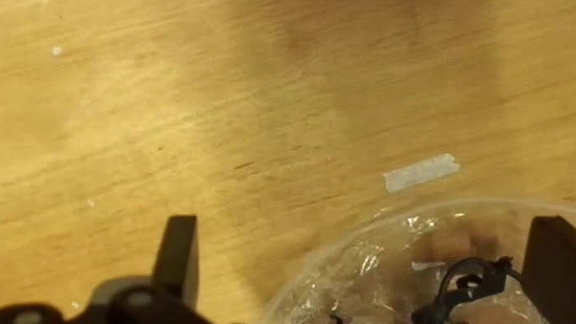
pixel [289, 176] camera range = 35.1 cm
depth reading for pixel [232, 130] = 34.1 cm
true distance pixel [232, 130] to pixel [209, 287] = 10.5 cm
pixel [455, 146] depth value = 34.6 cm
